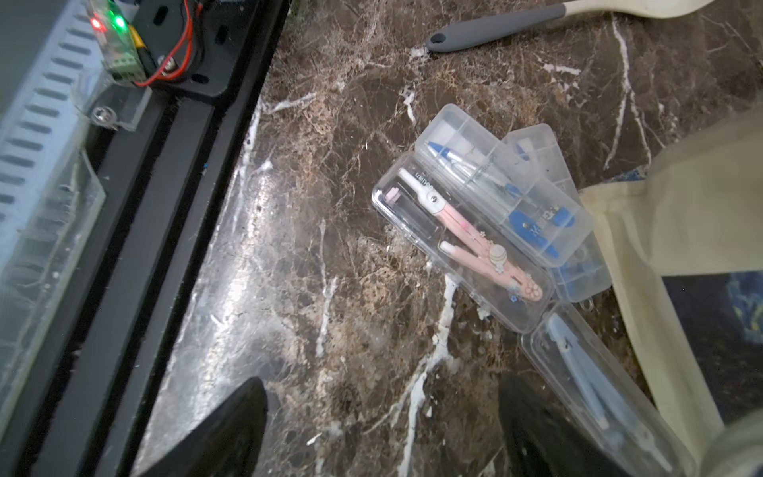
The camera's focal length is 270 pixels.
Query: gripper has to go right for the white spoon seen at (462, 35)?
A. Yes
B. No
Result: A
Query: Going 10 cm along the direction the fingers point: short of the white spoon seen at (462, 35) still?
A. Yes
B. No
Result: A
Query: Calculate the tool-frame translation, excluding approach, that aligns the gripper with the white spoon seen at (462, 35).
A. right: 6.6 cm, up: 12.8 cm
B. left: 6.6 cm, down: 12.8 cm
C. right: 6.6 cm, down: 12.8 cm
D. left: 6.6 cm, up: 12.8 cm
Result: A
